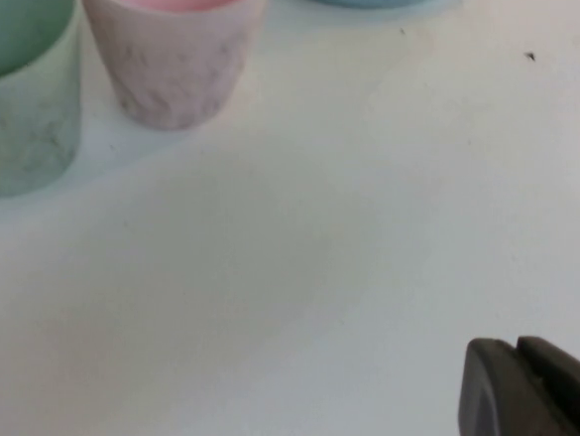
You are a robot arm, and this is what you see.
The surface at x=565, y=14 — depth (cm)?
38.2cm
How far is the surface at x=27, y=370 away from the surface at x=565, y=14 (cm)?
36.3cm
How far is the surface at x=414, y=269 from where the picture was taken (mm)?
280mm
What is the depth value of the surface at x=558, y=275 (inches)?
11.5in
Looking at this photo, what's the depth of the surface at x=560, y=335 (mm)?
277mm
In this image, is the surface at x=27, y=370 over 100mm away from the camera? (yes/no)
Yes
